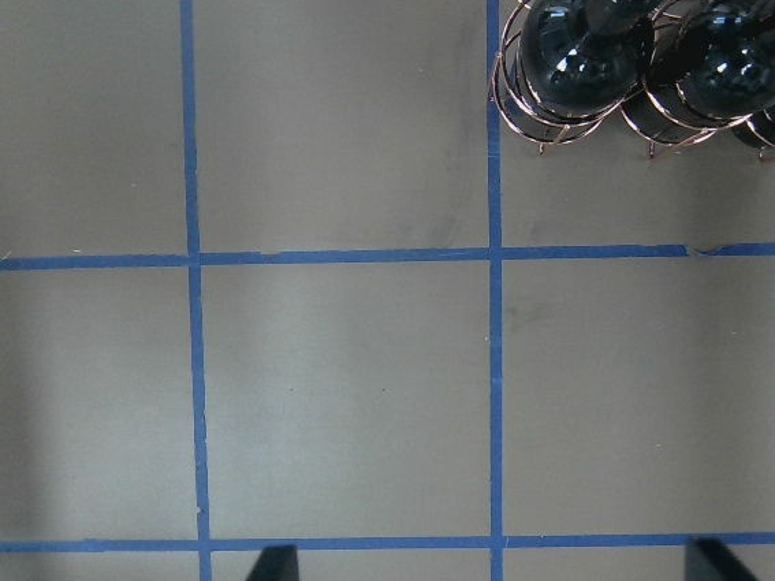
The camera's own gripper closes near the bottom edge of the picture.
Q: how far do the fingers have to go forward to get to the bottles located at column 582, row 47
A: 17.6 cm in the pointing direction.
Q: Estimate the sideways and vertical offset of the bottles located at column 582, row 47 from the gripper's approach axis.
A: Move the gripper 5.9 cm to the right and 18.2 cm up.
